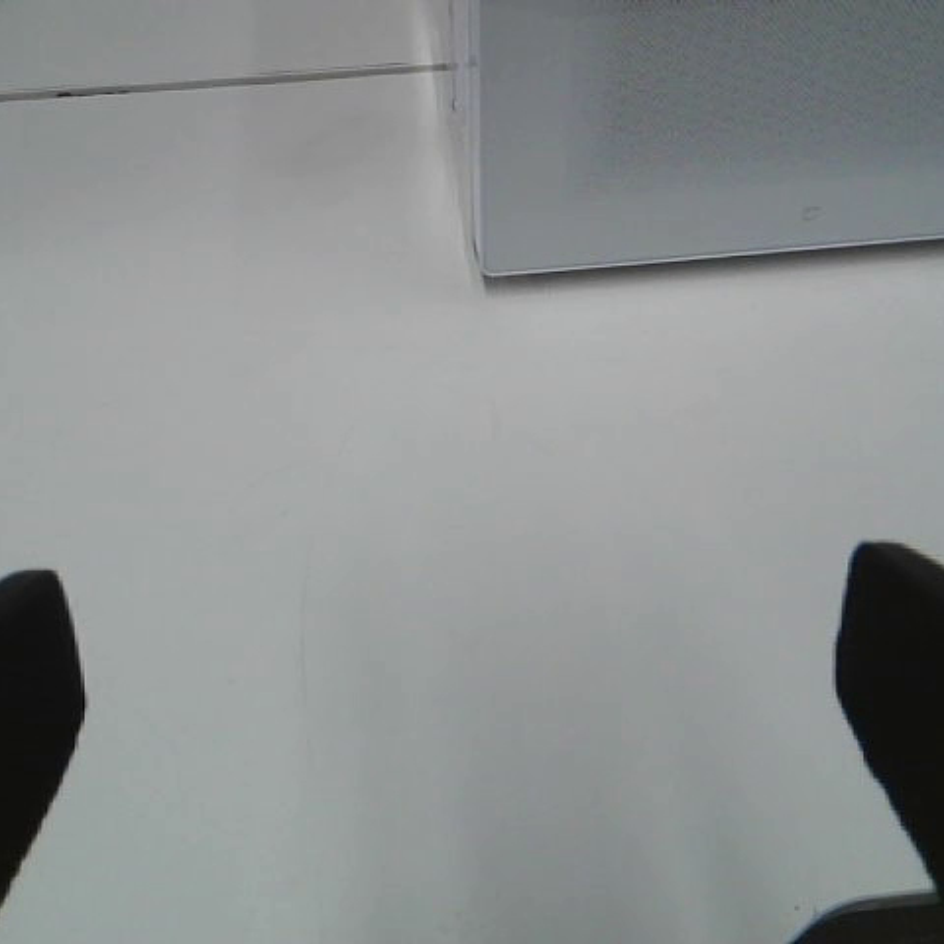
Up or down, in the image from the gripper's camera, to point the fingers at the microwave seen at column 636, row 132? up
what depth is the microwave at
Answer in mm. 466mm
You're trying to reach the microwave. Move left or right? right
